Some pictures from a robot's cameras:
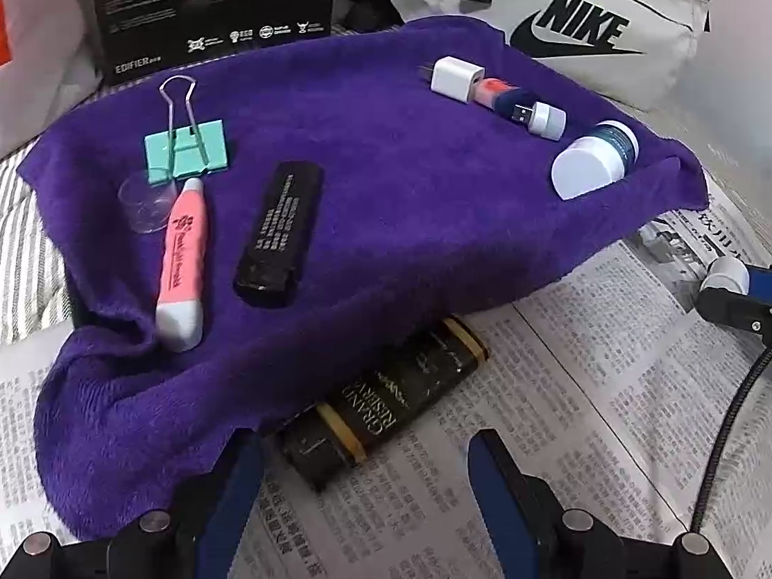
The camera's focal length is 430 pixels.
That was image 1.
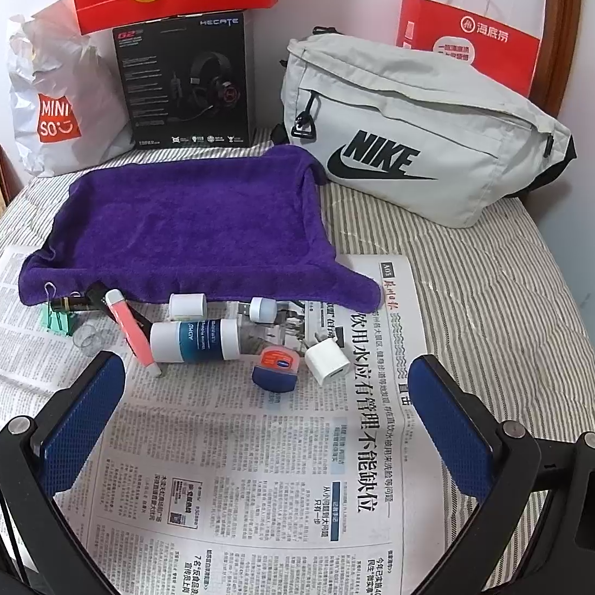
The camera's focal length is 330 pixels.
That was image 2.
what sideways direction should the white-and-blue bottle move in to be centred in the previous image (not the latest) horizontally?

left

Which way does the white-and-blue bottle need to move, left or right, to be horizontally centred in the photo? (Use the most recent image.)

right

